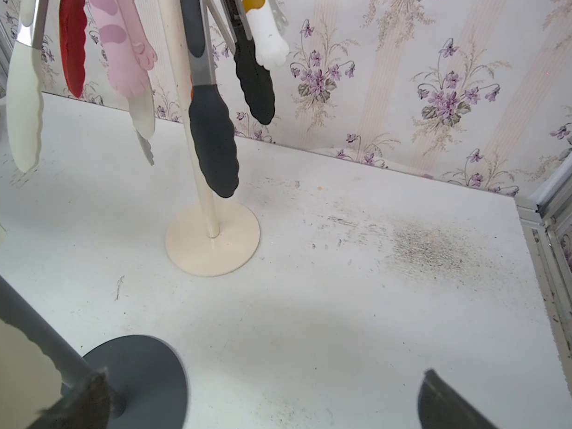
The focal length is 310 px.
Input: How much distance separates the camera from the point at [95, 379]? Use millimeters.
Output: The camera is 87 mm from the point at [95, 379].
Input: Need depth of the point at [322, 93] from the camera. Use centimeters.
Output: Maybe 59.7 cm.
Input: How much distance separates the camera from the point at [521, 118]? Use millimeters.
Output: Maybe 541 mm.
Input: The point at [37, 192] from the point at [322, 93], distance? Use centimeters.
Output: approx 52.9 cm
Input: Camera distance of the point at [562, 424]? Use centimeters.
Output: I'd estimate 33.7 cm.
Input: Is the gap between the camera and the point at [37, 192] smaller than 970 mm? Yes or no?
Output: yes
